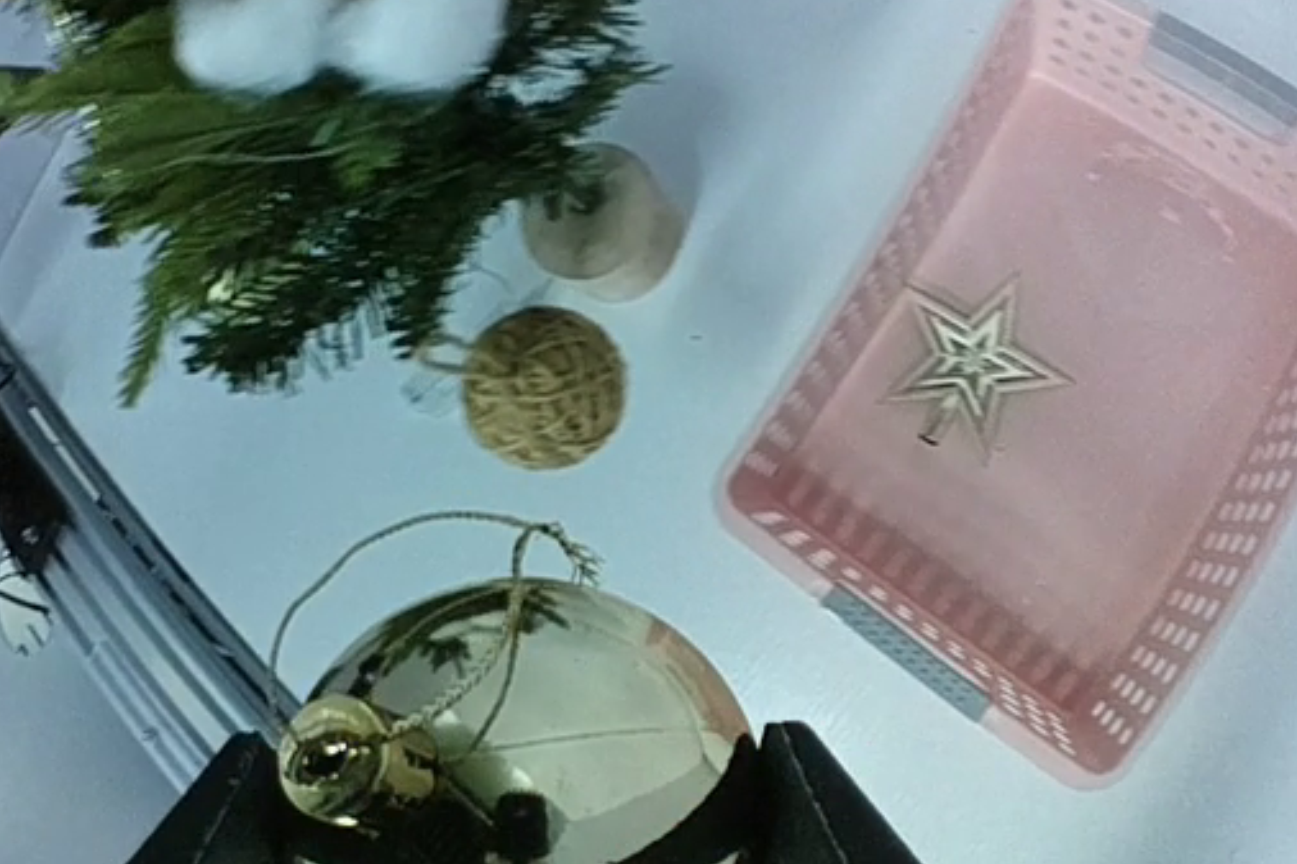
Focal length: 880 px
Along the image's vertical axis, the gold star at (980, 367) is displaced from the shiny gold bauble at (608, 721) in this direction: up.
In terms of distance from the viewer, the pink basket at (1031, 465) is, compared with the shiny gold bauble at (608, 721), farther.
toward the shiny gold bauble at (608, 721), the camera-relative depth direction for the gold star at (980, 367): closer
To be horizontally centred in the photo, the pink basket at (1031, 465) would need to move left.
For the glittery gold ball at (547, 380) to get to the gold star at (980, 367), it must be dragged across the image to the right.
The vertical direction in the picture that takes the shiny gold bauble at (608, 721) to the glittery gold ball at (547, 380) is up.
